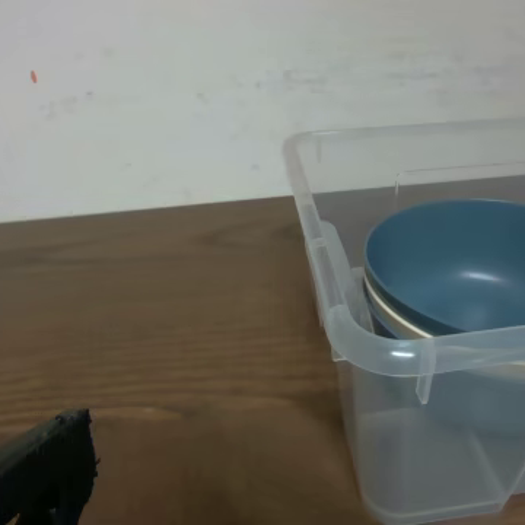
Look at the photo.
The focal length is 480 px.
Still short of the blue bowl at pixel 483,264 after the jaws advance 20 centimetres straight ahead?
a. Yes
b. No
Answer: a. Yes
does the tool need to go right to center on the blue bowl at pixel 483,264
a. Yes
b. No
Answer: a. Yes
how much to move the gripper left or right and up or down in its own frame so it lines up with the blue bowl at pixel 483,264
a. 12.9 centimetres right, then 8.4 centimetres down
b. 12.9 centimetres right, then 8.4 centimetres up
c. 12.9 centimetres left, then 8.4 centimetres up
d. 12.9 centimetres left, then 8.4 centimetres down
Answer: a. 12.9 centimetres right, then 8.4 centimetres down
